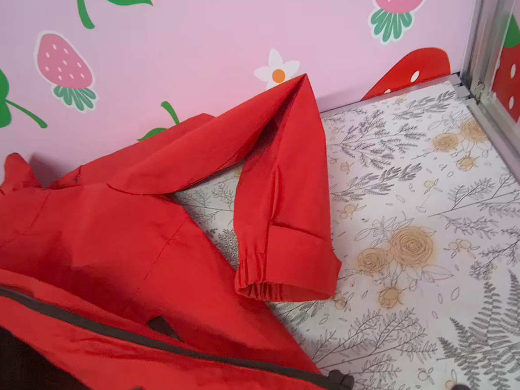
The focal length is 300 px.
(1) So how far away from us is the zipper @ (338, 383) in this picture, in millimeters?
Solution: 214mm
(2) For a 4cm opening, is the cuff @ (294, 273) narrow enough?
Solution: no
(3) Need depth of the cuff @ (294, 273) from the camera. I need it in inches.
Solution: 10.1in
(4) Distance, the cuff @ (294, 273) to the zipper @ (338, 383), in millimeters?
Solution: 87mm
